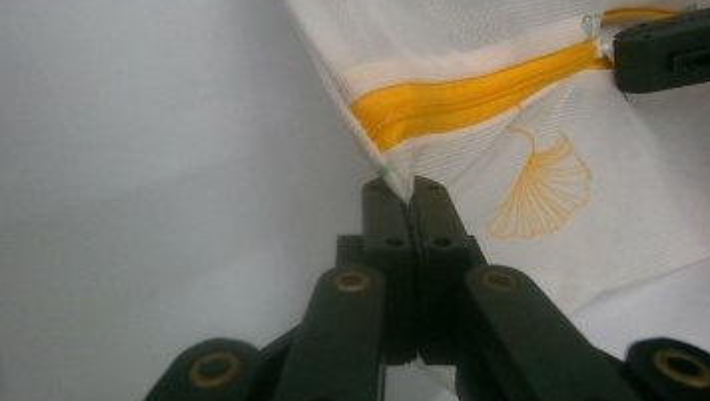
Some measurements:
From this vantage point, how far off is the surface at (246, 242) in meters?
0.133

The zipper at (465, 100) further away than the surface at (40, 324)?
yes

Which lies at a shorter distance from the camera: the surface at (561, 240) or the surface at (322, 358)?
surface at (322, 358)

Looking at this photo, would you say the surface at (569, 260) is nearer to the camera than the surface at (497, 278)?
no

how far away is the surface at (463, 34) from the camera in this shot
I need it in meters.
0.153

